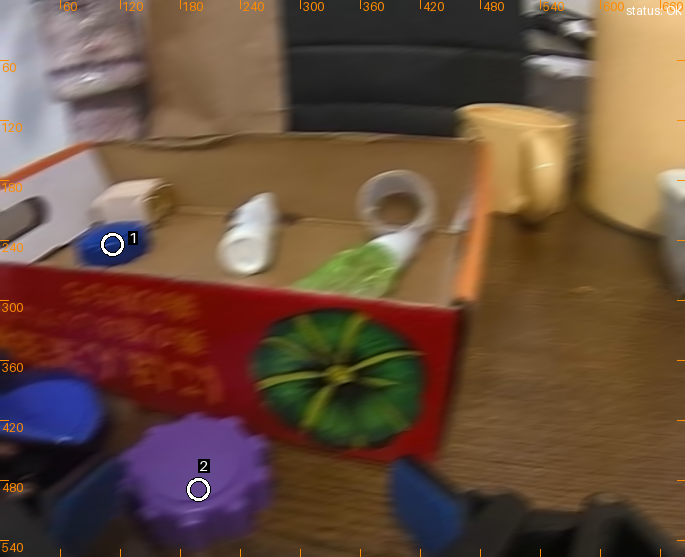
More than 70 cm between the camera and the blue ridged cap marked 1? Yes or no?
no
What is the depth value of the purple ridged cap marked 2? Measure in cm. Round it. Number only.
16
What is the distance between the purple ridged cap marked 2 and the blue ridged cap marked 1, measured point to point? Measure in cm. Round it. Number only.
24
